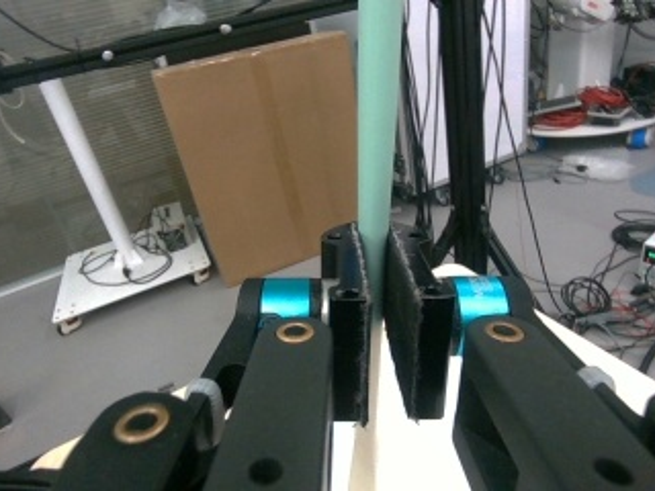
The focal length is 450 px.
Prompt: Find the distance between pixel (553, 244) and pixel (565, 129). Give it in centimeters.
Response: 108.9 cm

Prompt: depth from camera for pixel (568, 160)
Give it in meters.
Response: 2.591 m

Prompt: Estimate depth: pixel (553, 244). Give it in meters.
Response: 1.901 m

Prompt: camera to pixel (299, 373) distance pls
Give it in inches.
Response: 2.4 in

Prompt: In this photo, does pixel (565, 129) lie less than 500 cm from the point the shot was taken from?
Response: yep

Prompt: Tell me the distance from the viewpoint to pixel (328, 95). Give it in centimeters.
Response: 178.3 cm

